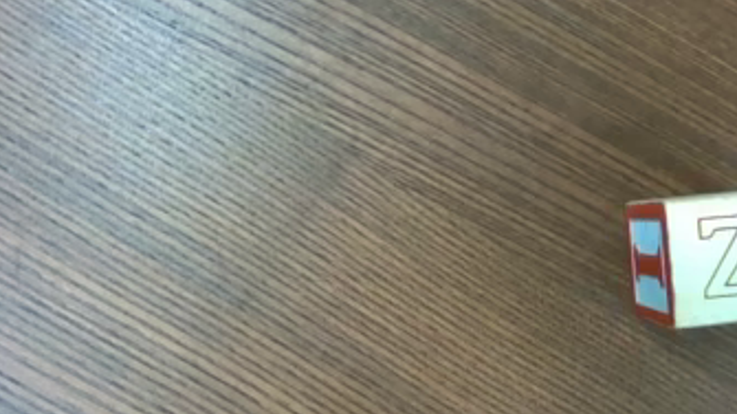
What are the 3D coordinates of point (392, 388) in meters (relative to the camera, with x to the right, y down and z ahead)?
(0.007, 0.048, 0.187)

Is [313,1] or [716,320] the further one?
[313,1]

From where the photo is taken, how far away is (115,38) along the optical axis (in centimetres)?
19.3

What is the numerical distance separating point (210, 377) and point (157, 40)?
8.7 cm

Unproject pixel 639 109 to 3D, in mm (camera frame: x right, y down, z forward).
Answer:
(73, -26, 186)

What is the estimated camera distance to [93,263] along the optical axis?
191mm

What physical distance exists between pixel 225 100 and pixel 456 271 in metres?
0.07

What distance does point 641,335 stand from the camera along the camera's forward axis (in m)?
0.18

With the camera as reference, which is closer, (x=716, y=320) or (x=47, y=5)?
(x=716, y=320)

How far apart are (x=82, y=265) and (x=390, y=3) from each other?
103 millimetres

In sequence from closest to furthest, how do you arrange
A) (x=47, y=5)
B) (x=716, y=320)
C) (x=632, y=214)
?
(x=716, y=320), (x=632, y=214), (x=47, y=5)

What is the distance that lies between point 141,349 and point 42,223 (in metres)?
0.04

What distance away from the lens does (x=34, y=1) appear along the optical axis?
0.637 ft

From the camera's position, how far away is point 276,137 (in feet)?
0.62

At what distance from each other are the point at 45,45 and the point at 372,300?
0.342 feet

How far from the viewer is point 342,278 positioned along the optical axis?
0.618ft

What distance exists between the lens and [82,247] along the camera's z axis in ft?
0.63

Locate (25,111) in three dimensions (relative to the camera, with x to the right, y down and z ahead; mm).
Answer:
(-85, -24, 193)

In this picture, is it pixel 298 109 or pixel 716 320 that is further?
pixel 298 109

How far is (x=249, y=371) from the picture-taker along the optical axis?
0.19 meters

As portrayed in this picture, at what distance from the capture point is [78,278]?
0.629 ft

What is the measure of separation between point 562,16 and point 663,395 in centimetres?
10.6

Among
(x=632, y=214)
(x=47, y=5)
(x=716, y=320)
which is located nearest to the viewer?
(x=716, y=320)
